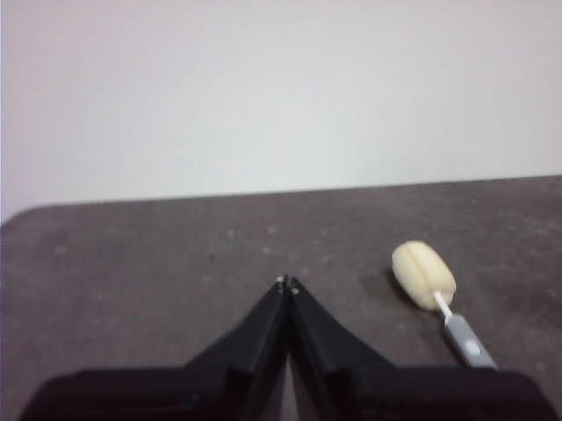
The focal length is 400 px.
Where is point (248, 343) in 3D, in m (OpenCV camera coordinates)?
(-0.009, 0.029, 0.089)

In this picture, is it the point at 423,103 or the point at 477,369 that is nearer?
the point at 477,369

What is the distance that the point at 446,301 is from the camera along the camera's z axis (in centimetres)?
41.2

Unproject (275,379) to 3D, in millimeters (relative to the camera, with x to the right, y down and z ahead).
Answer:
(-3, 44, 104)

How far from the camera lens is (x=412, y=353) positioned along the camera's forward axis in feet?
1.19

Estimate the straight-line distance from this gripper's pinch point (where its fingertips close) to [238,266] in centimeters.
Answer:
38.6

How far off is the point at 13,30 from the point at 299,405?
743mm

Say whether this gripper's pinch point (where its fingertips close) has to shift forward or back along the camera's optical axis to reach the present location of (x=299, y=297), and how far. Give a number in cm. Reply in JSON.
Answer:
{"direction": "back", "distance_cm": 1.8}

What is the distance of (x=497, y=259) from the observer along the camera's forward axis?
1.753ft

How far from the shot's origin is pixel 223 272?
49.6cm

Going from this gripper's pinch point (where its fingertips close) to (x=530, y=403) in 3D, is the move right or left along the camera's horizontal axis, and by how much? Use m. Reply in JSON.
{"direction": "right", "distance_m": 0.032}

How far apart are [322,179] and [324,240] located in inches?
9.32

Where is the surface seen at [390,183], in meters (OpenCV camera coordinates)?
(0.212, -0.057, 0.824)

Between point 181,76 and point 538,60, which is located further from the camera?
point 538,60

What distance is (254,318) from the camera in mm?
101

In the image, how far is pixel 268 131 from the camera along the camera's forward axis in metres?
0.74

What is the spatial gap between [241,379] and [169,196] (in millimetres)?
725

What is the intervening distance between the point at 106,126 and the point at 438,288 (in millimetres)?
589

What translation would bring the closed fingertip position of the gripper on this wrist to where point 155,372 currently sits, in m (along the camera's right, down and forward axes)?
(-0.019, -0.004, -0.075)

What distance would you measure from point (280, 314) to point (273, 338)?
11mm

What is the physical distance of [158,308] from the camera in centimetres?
42.6

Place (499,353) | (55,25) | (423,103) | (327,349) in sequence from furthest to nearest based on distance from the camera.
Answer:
(423,103)
(55,25)
(499,353)
(327,349)

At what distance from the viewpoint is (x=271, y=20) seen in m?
0.67

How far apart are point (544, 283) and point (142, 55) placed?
0.67 m

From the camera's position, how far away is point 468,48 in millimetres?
743

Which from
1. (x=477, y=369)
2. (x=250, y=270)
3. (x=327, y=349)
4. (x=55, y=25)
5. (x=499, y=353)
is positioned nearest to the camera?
(x=477, y=369)

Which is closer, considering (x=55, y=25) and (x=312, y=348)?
(x=312, y=348)
